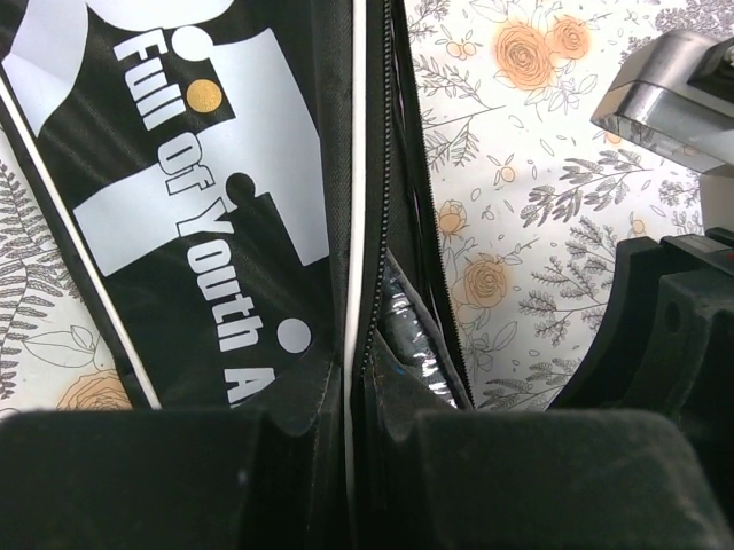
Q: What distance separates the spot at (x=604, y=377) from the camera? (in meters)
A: About 0.154 m from the camera.
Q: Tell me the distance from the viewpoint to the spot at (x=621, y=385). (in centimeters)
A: Depth: 15.3 cm.
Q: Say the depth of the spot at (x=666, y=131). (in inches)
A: 4.4 in, roughly.
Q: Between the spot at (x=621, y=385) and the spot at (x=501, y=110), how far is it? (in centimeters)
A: Close to 17.1 cm.
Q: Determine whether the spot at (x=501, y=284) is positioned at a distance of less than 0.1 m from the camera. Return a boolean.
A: False
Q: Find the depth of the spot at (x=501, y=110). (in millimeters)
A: About 259 mm.
